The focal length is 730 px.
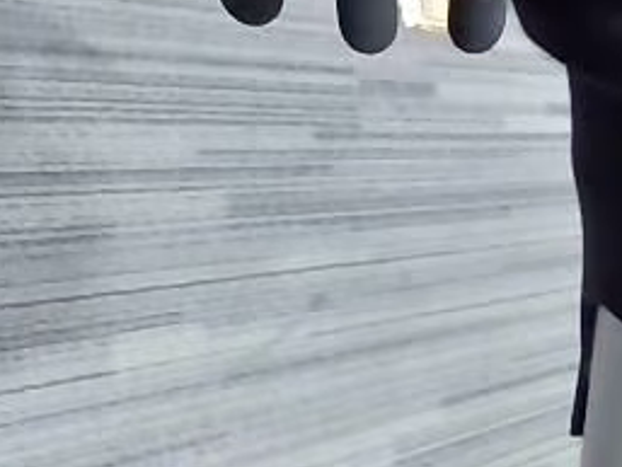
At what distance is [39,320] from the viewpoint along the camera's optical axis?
61.1 cm

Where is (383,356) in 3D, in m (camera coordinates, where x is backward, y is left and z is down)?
(-0.736, -0.072, 0.118)

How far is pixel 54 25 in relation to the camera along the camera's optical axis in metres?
0.601

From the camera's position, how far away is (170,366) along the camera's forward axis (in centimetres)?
65.1

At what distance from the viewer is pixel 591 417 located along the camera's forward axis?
0.094 meters

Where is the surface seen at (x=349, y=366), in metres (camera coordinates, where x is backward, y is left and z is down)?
(-0.720, -0.039, 0.122)

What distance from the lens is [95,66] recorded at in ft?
2.015

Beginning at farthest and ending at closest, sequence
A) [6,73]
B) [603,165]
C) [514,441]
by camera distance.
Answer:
[514,441]
[6,73]
[603,165]

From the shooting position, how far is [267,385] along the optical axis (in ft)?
2.253

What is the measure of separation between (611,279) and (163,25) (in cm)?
60.2

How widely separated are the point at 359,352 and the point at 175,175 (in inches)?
9.28

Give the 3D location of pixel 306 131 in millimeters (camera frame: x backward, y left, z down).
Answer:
(-692, 4, -94)

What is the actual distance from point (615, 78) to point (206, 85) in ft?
2.013

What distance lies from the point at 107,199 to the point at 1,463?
0.191 metres

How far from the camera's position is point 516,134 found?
80.0cm

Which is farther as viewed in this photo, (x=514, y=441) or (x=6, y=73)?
(x=514, y=441)

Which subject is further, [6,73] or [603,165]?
[6,73]

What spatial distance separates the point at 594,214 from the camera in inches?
2.98

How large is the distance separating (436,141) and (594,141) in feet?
2.296

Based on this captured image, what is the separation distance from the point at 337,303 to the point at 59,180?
9.95 inches

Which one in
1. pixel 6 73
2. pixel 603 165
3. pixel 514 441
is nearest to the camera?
pixel 603 165

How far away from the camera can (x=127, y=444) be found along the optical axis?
0.640 meters

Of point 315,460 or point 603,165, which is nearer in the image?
point 603,165
